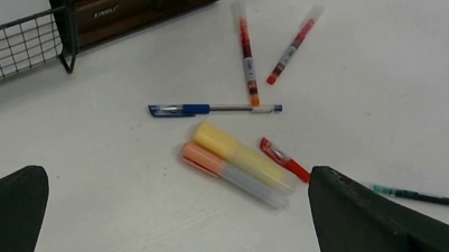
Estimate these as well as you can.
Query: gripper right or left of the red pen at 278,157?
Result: left
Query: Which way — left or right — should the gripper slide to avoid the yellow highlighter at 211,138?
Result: left
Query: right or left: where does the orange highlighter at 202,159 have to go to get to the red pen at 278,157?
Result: right
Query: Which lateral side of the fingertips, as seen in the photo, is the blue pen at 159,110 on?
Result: left
